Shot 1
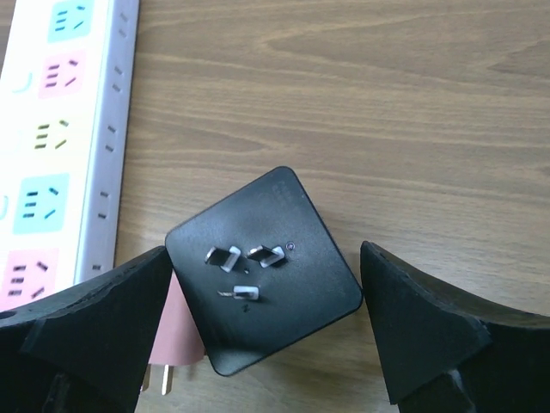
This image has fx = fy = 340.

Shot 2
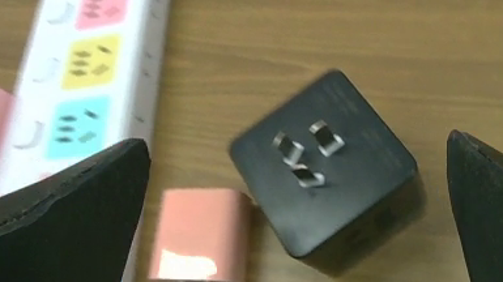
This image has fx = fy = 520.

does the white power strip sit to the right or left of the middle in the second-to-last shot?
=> left
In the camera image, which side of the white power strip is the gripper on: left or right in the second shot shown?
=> right
